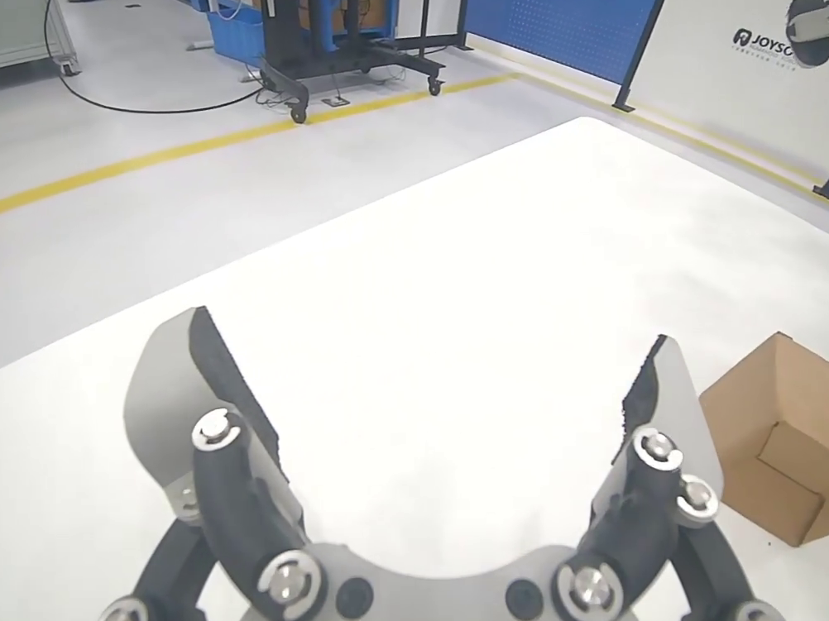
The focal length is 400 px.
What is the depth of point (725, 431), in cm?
24.2
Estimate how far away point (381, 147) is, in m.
1.859
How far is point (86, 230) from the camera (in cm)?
119.1
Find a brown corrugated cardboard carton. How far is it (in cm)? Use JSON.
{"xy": [810, 448], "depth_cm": 19.7}
